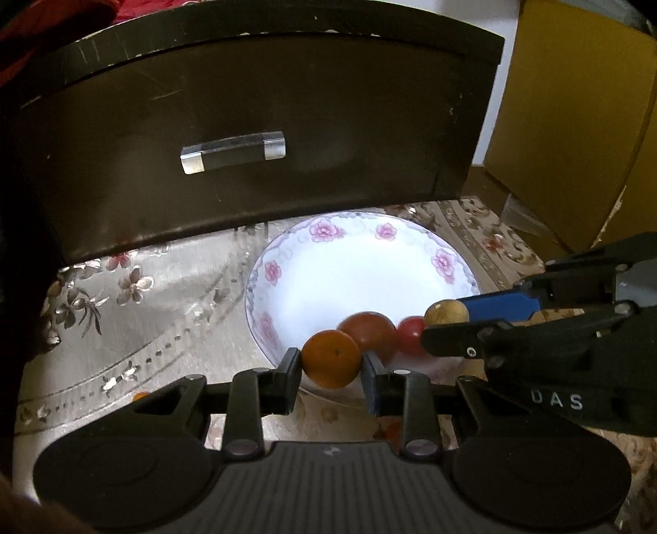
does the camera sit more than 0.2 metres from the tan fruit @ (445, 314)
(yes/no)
no
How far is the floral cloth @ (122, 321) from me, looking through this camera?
22.7 centimetres from the camera.
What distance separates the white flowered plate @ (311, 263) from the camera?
Close to 26.7 centimetres.
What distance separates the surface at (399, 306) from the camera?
The surface at (399, 306) sits about 24.7 centimetres away.
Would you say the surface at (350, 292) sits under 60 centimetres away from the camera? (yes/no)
yes
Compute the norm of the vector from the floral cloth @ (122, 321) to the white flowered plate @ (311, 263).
The distance is about 18.2 centimetres.
